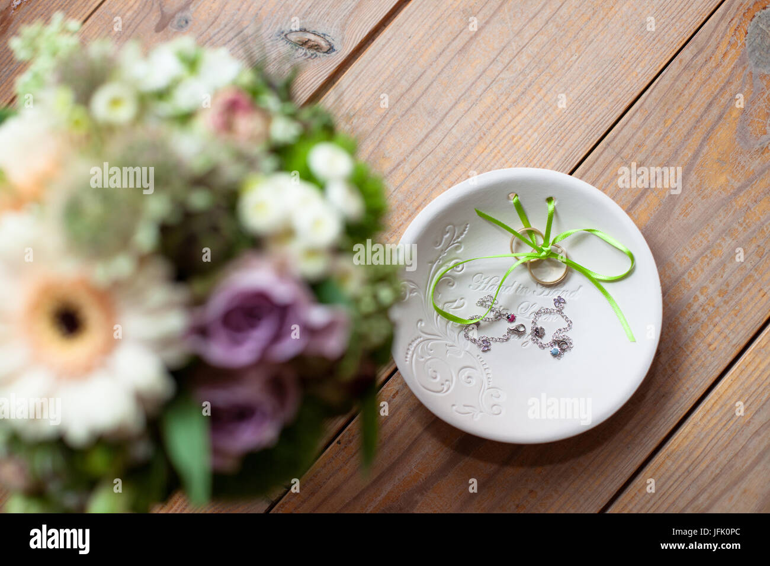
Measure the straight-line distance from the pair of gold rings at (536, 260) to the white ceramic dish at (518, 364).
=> 2.1 inches
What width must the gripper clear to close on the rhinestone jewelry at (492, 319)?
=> 1.2 inches
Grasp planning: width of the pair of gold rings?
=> 0.8 inches
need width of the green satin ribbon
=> 3.6 inches
